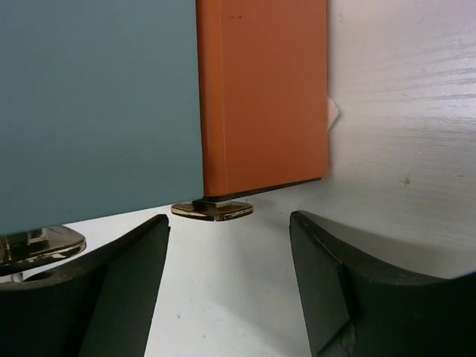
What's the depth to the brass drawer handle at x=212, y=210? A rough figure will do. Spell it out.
eleven centimetres
